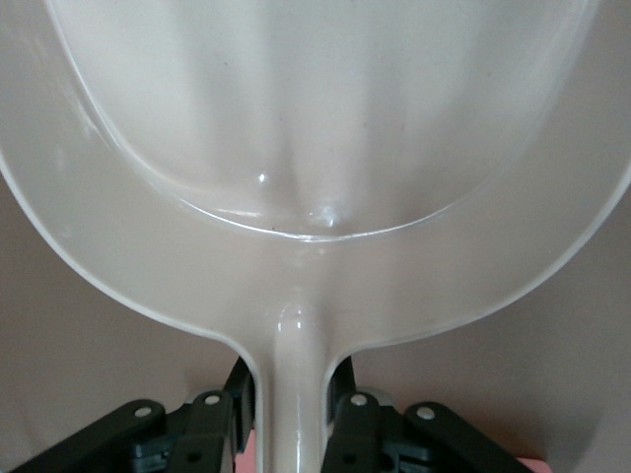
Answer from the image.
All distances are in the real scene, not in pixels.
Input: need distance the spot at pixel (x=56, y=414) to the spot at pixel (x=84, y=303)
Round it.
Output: 0.15 metres.
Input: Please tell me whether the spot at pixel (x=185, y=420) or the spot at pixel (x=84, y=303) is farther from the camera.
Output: The spot at pixel (x=84, y=303).
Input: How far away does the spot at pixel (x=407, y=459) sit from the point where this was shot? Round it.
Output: 0.11 metres.
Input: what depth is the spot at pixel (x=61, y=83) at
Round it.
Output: 0.15 metres.
